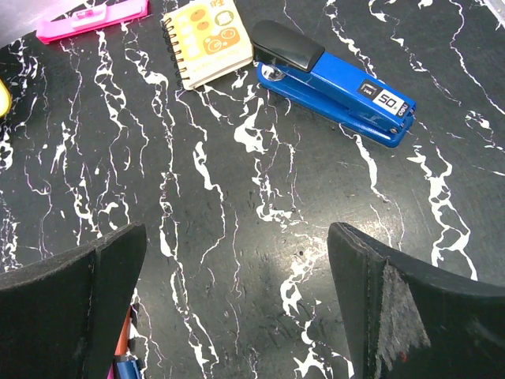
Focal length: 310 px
<question>Suppose the notebook seen at (206, 31) and the blue stapler seen at (297, 69) swapped positions. From the camera's view, which side of the blue stapler seen at (297, 69) would the notebook seen at (206, 31) sit on, left or right?</question>
<answer>right</answer>
<question>If a detector's box slid from the notebook seen at (206, 31) onto the blue stapler seen at (297, 69) by mistake, did it slide left or right?</question>
<answer>right</answer>
